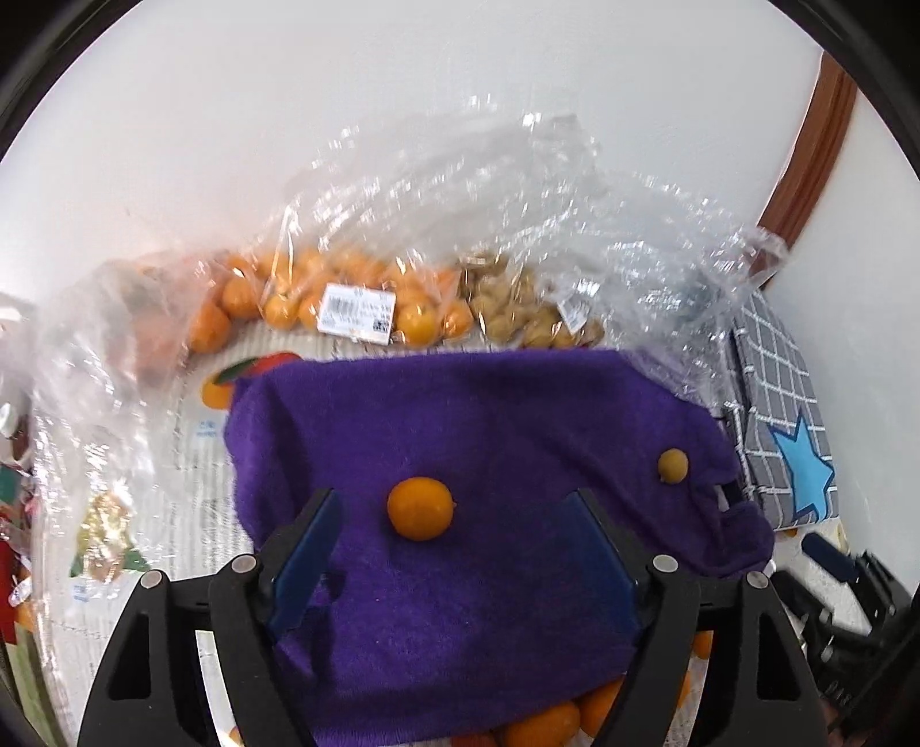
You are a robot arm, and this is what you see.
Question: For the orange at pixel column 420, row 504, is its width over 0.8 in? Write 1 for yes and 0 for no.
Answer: 1

